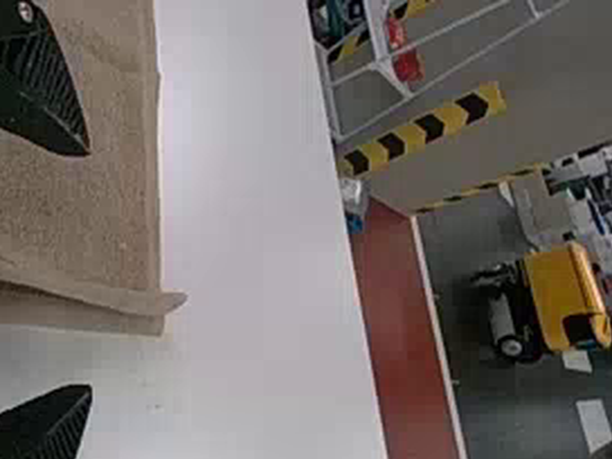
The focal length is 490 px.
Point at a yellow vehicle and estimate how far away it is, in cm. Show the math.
Location: (545, 298)
Edge pixels: (528, 255), (558, 351)
Size in the image = sqrt((558 - 528)^2 + (351 - 255)^2) = 101 px
Actual size ≈ 73.9 cm
Depth = focal length * actual size / size in the image = 490 * 73.9 / 101 = 358.5 cm
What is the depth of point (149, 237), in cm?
31.3
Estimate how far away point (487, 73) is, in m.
1.970
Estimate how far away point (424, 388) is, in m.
2.527
